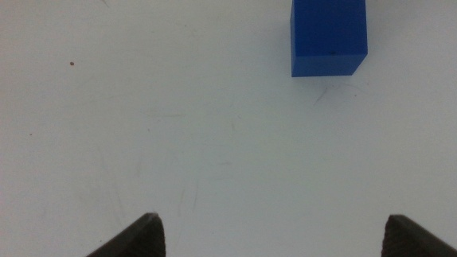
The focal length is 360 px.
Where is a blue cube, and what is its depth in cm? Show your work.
Location: (330, 36)
Endpoints: (290, 38), (367, 38)
Span in pixels = 367 - 290 = 77 px
Actual span ≈ 5.2 cm
Depth = focal length × actual span / span in pixels = 360 × 5.2 / 77 = 24.3 cm
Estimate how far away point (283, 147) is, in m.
0.294
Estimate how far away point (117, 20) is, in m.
0.316
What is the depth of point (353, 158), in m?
0.289
